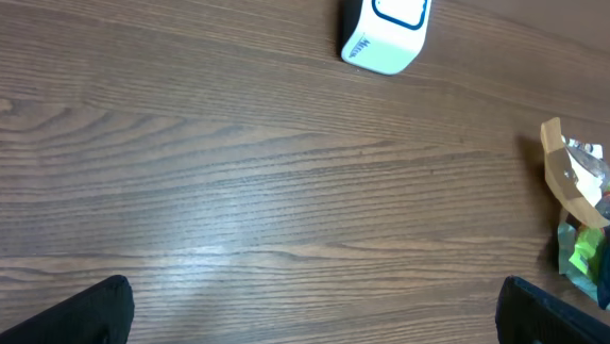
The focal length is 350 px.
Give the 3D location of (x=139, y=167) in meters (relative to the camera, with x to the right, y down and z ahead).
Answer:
(-0.142, -0.004, 0.298)

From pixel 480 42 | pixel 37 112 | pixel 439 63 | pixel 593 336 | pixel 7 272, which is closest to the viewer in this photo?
pixel 593 336

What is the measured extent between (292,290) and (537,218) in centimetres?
39.2

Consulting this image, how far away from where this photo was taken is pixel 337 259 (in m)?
0.35

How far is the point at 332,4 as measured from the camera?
1.435 ft

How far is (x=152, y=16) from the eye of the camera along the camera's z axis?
0.34m

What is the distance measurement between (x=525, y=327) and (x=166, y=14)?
0.38m

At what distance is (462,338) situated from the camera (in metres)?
0.39

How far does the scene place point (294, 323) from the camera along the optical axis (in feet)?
1.04

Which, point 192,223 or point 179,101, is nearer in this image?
point 192,223

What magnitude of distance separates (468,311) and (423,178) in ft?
0.54

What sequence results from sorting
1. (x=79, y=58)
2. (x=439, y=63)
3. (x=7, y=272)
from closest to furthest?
(x=7, y=272), (x=79, y=58), (x=439, y=63)

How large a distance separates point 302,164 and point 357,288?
0.14 m

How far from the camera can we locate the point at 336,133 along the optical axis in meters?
0.39

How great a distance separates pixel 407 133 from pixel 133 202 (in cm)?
31.7

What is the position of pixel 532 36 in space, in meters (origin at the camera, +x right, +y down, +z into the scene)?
(0.416, -0.246, 0.620)

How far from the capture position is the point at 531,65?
594 mm

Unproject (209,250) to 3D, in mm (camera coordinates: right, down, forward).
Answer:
(-83, 69, 303)

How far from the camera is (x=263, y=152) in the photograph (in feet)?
1.14

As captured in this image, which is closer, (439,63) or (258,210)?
(258,210)

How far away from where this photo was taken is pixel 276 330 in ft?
1.01

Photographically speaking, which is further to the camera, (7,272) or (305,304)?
(305,304)

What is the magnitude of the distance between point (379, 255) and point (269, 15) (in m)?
0.29
